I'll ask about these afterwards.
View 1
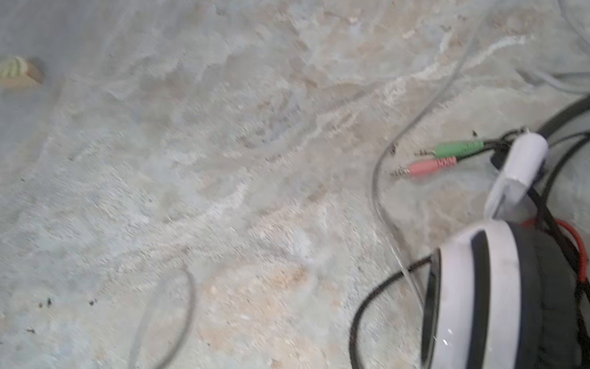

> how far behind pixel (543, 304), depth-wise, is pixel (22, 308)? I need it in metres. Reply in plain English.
The distance from the camera to pixel (22, 308) exceeds that to pixel (543, 304) by 0.233m.
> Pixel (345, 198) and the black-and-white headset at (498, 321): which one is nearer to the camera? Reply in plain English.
Out of pixel (345, 198) and the black-and-white headset at (498, 321), closest to the camera is the black-and-white headset at (498, 321).
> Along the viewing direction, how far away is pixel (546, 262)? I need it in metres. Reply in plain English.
Pixel (546, 262) has a depth from the camera of 0.128m.
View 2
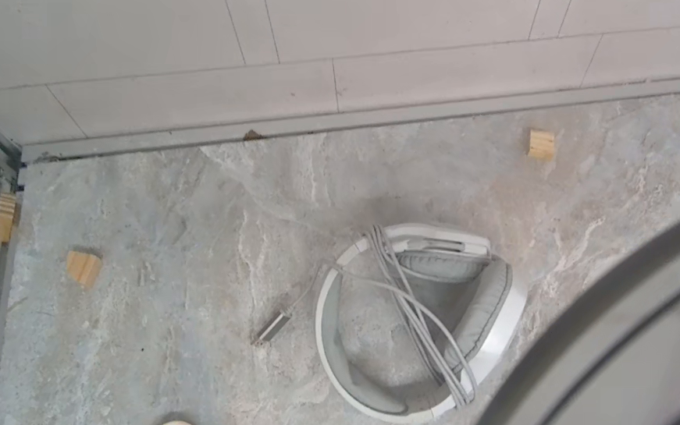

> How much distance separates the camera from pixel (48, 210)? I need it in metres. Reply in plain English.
The estimated depth of pixel (48, 210) from the camera is 0.642m.
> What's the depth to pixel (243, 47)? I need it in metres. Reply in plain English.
The distance from the camera to pixel (243, 47) is 0.602m.
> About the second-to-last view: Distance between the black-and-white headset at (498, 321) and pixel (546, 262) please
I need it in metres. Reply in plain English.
As the crow flies, the black-and-white headset at (498, 321) to pixel (546, 262) is 0.032m.
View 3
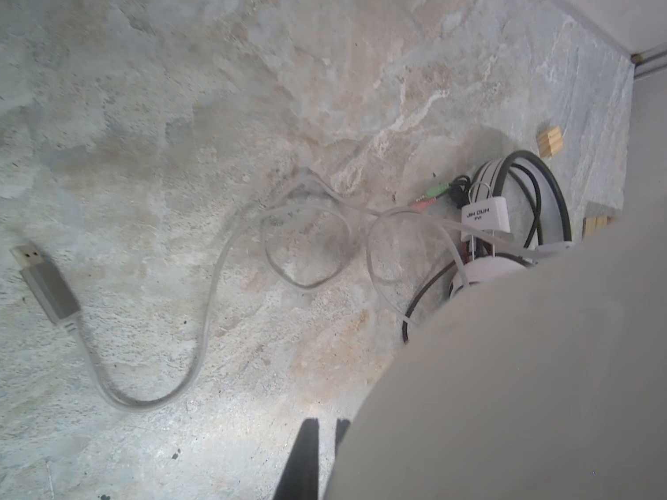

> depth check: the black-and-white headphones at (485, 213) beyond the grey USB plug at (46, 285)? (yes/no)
Yes
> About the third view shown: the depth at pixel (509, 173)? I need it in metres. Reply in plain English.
The range from the camera to pixel (509, 173) is 0.389m.
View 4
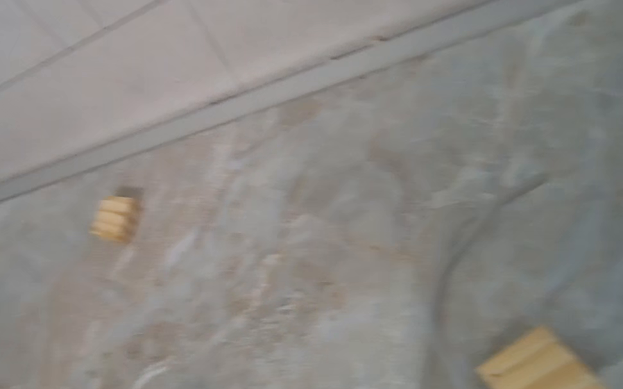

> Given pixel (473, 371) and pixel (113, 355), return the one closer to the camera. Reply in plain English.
Of pixel (473, 371) and pixel (113, 355), the lower depth value goes to pixel (473, 371).
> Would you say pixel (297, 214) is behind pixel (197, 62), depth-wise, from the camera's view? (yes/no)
No
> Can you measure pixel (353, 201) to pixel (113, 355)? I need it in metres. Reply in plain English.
The estimated distance from pixel (113, 355) to pixel (353, 201) is 0.185m.
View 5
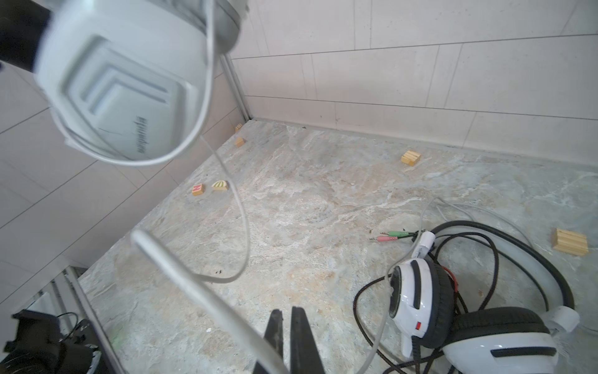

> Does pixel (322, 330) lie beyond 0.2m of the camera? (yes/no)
Yes
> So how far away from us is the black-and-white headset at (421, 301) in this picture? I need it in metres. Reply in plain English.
Looking through the camera, the black-and-white headset at (421, 301) is about 0.246m away.
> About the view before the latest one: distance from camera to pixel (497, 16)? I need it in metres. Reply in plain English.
Relative to the camera, pixel (497, 16) sits at a depth of 0.279m.
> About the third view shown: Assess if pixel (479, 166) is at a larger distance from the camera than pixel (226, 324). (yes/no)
Yes
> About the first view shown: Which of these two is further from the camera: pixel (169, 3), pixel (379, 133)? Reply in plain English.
Between pixel (379, 133) and pixel (169, 3), the one that lies farther from the camera is pixel (169, 3).
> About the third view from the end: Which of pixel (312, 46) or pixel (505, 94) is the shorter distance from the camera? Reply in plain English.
When pixel (312, 46) and pixel (505, 94) are compared by distance to the camera, the closer is pixel (312, 46).
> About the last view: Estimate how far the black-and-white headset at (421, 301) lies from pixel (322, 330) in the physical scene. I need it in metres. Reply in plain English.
Straight-line distance, pixel (322, 330) to the black-and-white headset at (421, 301): 0.159m.
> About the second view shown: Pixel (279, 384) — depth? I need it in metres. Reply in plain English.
Looking through the camera, pixel (279, 384) is about 0.537m away.
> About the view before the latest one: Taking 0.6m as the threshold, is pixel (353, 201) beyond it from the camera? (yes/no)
No
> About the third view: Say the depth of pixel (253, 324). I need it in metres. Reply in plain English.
The scene depth at pixel (253, 324) is 0.237m.
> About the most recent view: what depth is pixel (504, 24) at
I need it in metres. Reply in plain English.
From where the picture was taken, pixel (504, 24) is about 0.353m away.
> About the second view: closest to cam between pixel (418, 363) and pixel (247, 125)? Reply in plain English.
Comparing pixel (418, 363) with pixel (247, 125), the nearer to the camera is pixel (418, 363).
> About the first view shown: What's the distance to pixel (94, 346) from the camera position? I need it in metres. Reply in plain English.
The scene depth at pixel (94, 346) is 0.306m.
